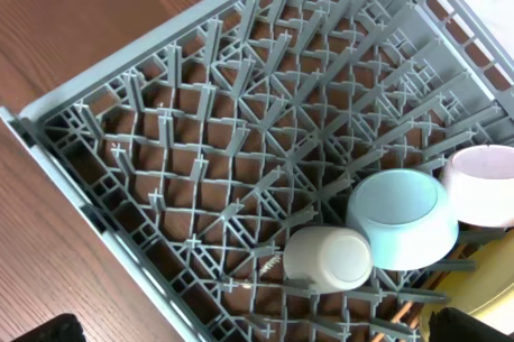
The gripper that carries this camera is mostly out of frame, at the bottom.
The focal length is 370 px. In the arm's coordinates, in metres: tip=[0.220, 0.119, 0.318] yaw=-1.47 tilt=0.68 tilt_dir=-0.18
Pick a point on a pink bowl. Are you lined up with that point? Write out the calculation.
Pink bowl: pixel (494, 181)
Where the gripper would land if lowered vertically: (184, 285)
Gap right in the picture ≈ 0.316 m
Gap up in the picture ≈ 0.114 m
Picture right, in the arm's axes = (cos(yaw), sin(yaw)) = (cos(-1.47), sin(-1.47)) = (0.101, -0.995)
Picture up, in the arm's axes = (-sin(yaw), cos(yaw)) = (0.995, 0.101)
Move = gap right × picture right + gap up × picture up = 0.316 × (0.101, -0.995) + 0.114 × (0.995, 0.101) = (0.145, -0.303) m
Target = tip + move = (0.220, 0.119) + (0.145, -0.303) = (0.365, -0.184) m
Distance to move = √(0.145² + (-0.303)²) = 0.336 m
Lined up (within 0.02 m)? 0.336 ≥ 0.02, so no
